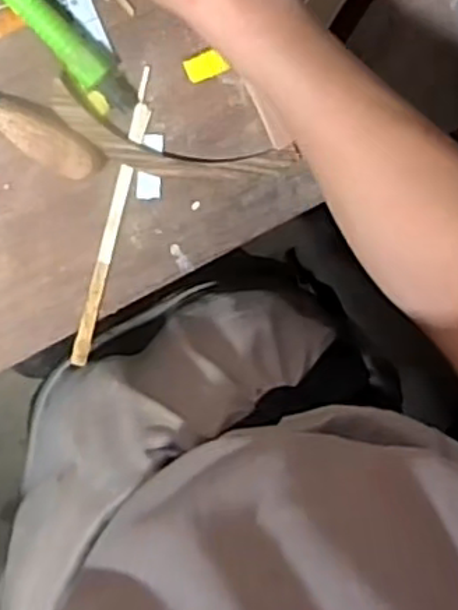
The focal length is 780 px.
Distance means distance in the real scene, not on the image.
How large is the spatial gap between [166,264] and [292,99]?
19.3 cm

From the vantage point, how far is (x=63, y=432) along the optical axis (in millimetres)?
554

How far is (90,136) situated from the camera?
52.8 centimetres

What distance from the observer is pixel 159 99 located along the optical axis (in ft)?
1.744

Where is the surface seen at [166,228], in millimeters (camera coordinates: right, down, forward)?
(-45, -57, 565)

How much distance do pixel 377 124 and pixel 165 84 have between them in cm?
18.3

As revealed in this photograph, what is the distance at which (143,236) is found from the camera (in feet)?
1.851

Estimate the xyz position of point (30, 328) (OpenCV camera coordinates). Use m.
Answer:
(-0.146, 0.015, 0.578)

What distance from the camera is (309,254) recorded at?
2.300 feet

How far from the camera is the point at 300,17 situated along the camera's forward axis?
416mm

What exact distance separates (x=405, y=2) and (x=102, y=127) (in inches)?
9.38

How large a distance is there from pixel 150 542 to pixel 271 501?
0.074 meters

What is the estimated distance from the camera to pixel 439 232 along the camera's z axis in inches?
16.19

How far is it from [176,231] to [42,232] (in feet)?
0.315

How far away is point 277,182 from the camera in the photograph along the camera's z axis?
22.49 inches

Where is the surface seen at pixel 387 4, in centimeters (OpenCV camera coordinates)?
(11.6, -21.8, 54.3)

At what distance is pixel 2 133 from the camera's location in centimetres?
51.0
